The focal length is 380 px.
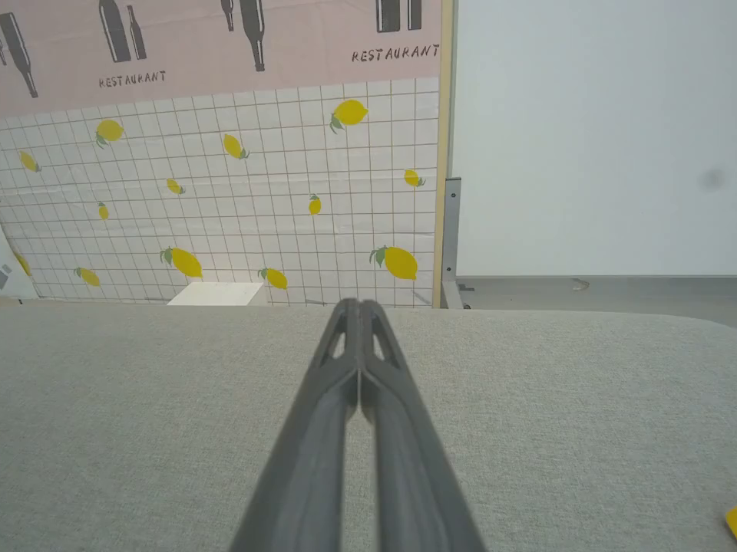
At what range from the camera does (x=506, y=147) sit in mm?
984

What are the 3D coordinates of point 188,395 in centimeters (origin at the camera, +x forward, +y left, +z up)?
(32.6, 15.9, -10.7)

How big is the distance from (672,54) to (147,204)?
1317 millimetres

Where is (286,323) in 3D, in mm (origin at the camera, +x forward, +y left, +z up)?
(443, 96, -57)

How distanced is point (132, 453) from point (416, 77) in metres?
0.796

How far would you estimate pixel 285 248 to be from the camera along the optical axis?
3.224ft

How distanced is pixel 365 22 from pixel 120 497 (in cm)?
84.5

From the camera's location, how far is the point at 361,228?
93.6 cm

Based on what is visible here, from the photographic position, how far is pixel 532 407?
12.03 inches

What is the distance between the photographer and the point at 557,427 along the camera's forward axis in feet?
0.940

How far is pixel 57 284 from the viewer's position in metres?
1.128

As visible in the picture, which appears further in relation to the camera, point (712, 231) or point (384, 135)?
point (712, 231)

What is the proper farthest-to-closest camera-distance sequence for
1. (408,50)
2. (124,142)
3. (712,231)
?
1. (712,231)
2. (124,142)
3. (408,50)

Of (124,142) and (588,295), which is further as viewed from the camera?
(588,295)

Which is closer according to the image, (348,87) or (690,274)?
(348,87)

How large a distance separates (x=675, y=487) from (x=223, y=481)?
0.291 m

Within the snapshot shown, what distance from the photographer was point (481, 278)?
118.5 centimetres

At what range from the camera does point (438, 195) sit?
883mm

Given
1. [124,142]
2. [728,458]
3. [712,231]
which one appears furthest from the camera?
[712,231]

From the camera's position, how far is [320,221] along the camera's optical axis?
939 mm

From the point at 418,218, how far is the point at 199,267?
2.021ft

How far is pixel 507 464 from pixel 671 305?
46.10 inches

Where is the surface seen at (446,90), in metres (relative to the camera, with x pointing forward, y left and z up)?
(0.787, -0.161, 0.385)
